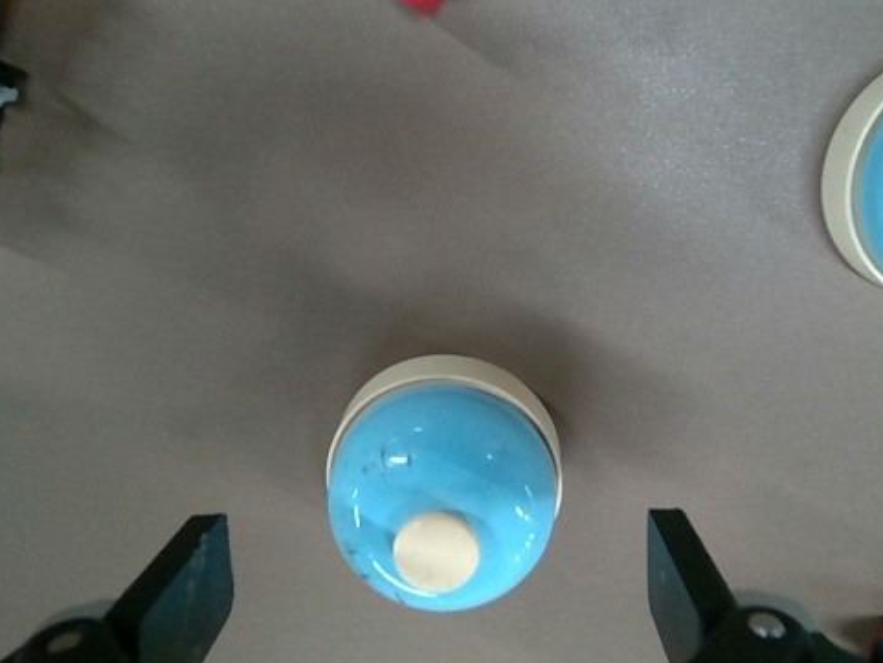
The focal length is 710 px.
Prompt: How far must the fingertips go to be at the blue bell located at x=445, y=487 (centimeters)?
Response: 0.9

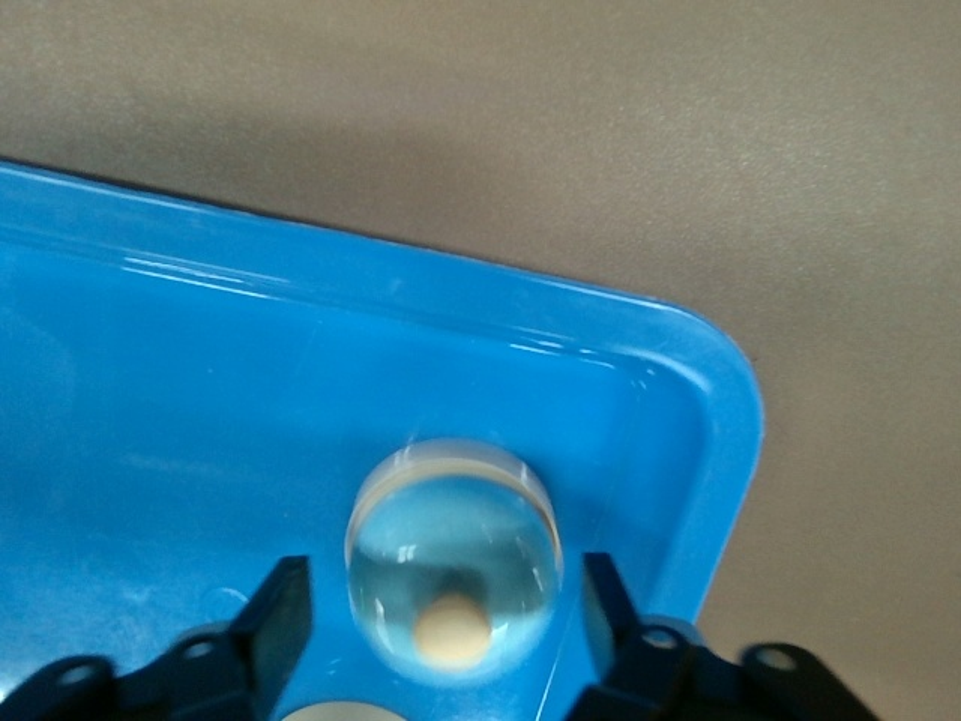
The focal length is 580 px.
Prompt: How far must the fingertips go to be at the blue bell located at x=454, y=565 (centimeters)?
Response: 1.8

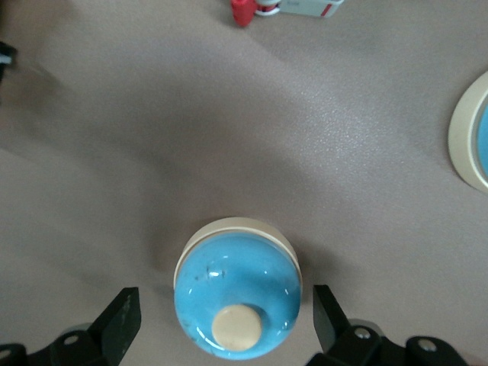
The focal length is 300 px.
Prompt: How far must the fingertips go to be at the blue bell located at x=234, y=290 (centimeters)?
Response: 4.9

